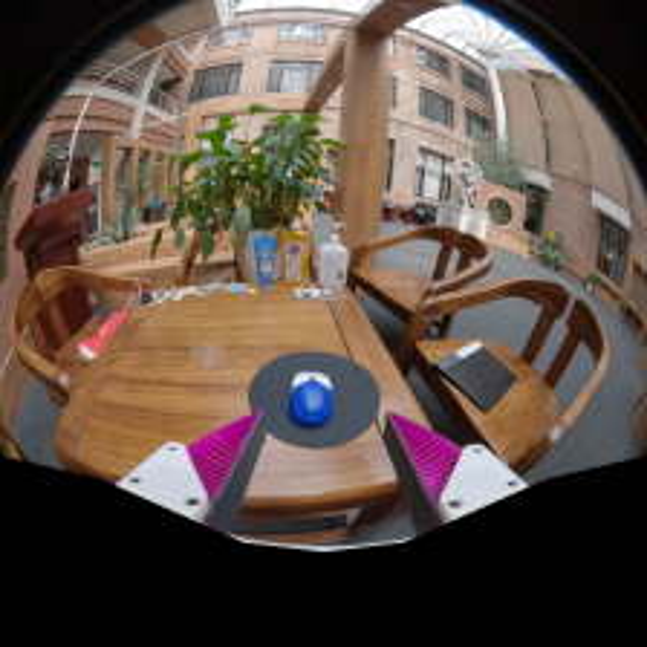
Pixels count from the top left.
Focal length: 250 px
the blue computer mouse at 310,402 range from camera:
34 cm.
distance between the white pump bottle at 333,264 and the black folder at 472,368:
56 cm.
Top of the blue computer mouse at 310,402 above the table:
4 cm.
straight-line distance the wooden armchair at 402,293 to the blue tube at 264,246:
77 cm.
